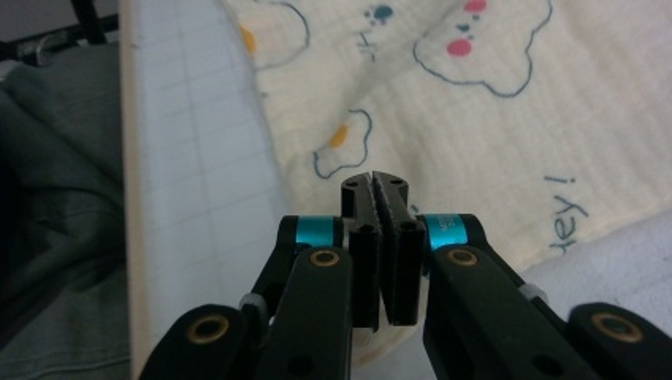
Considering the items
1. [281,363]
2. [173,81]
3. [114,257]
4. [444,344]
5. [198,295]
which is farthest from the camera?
[114,257]

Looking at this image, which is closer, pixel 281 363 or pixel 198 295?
pixel 281 363

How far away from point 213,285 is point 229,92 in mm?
94

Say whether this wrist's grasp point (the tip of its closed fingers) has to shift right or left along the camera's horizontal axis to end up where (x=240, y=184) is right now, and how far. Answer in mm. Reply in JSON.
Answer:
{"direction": "left", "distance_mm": 48}

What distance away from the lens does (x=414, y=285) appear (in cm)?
7.8

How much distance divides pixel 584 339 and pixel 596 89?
13.7 cm

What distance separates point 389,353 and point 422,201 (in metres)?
0.054

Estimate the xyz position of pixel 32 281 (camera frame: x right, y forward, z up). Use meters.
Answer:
(-0.196, 0.221, -0.059)

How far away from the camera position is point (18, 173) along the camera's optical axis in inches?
10.14

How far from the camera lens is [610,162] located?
0.424 ft

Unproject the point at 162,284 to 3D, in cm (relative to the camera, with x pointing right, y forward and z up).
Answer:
(-6.2, 12.3, -3.4)

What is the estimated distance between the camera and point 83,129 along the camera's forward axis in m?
0.286

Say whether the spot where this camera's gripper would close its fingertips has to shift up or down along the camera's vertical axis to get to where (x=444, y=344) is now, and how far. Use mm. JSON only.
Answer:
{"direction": "down", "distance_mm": 24}

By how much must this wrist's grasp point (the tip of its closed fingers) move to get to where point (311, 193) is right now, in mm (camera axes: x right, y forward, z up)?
(-18, 23, 5)

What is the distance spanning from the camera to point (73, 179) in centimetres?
26.9

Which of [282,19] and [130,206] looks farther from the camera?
[282,19]

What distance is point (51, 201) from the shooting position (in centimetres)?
26.0

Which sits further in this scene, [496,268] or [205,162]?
[205,162]

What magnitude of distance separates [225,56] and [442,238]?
0.506ft

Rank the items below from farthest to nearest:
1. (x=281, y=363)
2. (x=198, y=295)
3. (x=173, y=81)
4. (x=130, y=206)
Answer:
(x=173, y=81)
(x=130, y=206)
(x=198, y=295)
(x=281, y=363)

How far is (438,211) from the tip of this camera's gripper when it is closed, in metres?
0.032

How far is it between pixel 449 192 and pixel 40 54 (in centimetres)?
133.4

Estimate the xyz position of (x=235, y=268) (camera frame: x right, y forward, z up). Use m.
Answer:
(-0.036, 0.123, -0.028)

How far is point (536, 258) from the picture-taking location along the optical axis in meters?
0.115

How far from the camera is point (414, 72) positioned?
0.531 ft

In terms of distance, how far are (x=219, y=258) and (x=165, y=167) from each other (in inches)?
2.07

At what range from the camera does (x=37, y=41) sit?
1046 millimetres
